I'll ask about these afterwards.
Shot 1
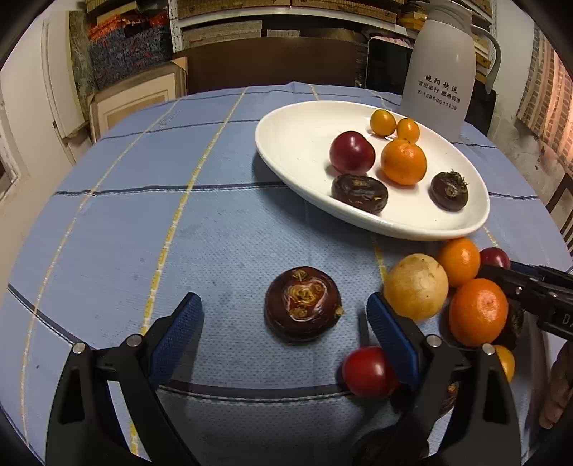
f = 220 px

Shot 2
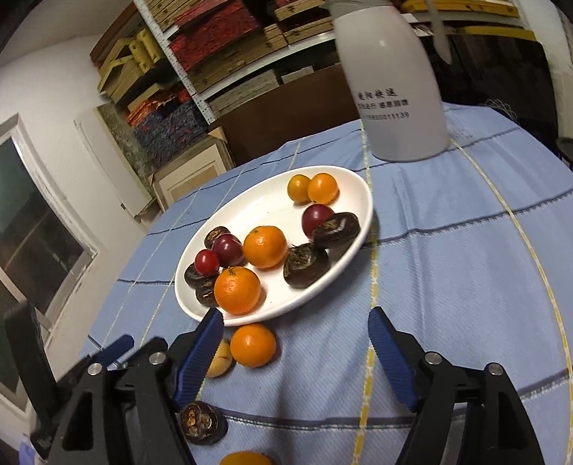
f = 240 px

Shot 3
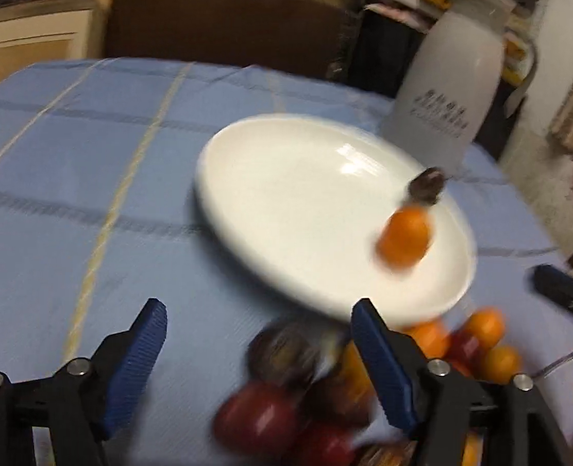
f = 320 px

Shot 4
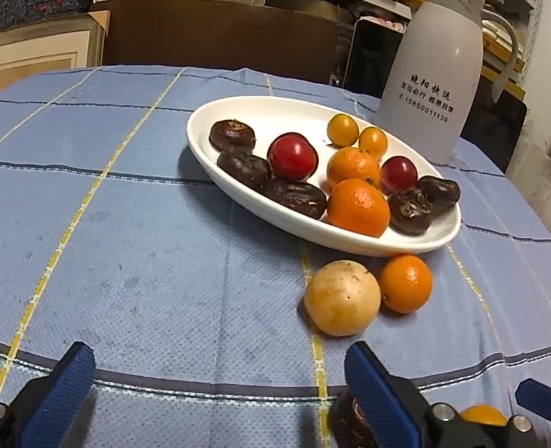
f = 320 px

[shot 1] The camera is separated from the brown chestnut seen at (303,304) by 4.2 inches.
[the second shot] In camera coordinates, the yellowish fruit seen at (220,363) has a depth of 7.0 inches.
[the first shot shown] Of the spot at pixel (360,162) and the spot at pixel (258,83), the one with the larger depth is the spot at pixel (258,83).
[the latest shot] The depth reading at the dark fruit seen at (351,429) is 4.6 inches.
